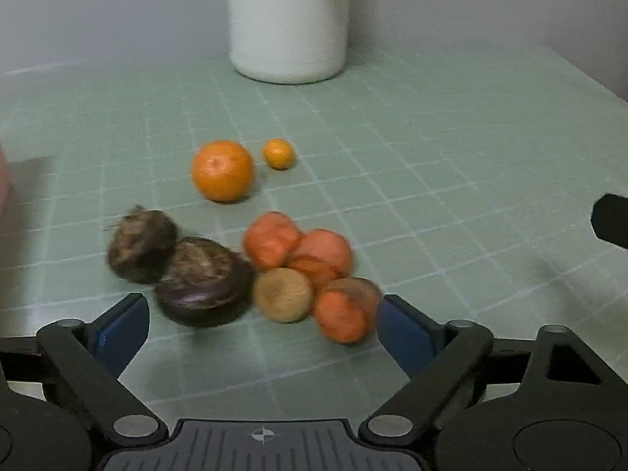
If the gripper fingers can only open to 2 cm, is the orange seen at 223,166 narrow enough to fit between them? Return JSON.
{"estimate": false}
When the dark fruit seen at 142,242 is moved to the orange seen at 223,166, is the motion up or down in the image? Return JSON.
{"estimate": "up"}
If we moved the dark fruit seen at 142,242 instead of the camera, which way sideways would it need to go to be horizontally centred in the photo? Return JSON.
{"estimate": "right"}
